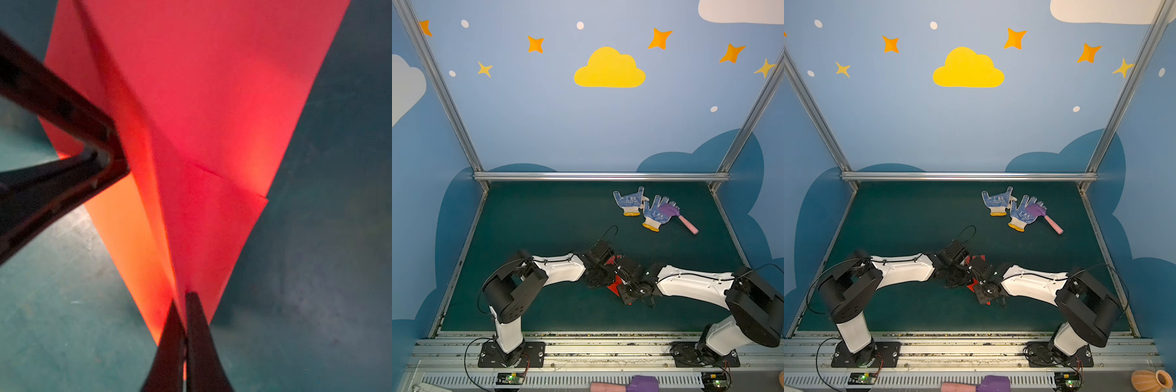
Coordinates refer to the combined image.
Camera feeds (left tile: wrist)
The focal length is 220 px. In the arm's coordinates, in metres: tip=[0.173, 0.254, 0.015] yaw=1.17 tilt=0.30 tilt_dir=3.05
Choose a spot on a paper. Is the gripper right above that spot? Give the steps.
Paper: pixel (220, 101)
Going straight down, the gripper lands at: (177, 297)
Gap right in the picture: about 0.016 m
Gap up in the picture: about 0.080 m
Picture right, in the arm's axes = (cos(yaw), sin(yaw)) = (cos(1.17), sin(1.17)) = (0.390, 0.921)
Picture up, in the arm's axes = (-sin(yaw), cos(yaw)) = (-0.921, 0.390)
Move = gap right * picture right + gap up * picture up = 0.016 * (0.390, 0.921) + 0.080 * (-0.921, 0.390) = (-0.067, 0.046) m
Target = tip + move = (0.173, 0.254) + (-0.067, 0.046) = (0.106, 0.300) m
Length of the move = sqrt((-0.067)^2 + 0.046^2) = 0.081 m
Lined up (within 0.02 m)? 0.081 >= 0.02, so no
